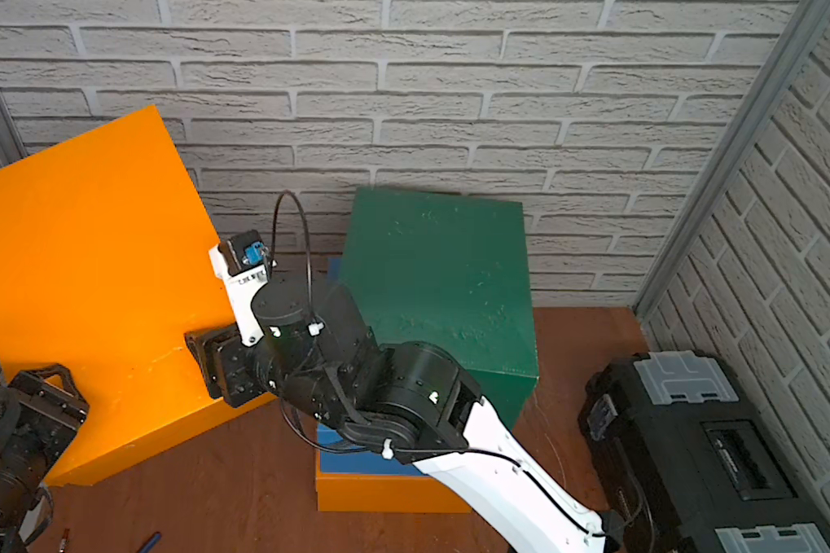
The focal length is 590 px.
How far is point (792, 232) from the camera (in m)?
0.865
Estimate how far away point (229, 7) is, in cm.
82.8
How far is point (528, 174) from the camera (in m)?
1.049
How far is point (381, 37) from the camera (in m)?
0.863
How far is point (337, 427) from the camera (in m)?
0.430
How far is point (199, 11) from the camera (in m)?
0.834
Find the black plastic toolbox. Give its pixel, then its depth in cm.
(718, 534), 73.9 cm
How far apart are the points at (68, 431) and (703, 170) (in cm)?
109.7
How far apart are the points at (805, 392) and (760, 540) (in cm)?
24.7
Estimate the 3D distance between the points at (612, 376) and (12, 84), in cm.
103.4
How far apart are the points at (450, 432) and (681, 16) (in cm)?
80.0
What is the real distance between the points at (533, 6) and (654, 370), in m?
0.560
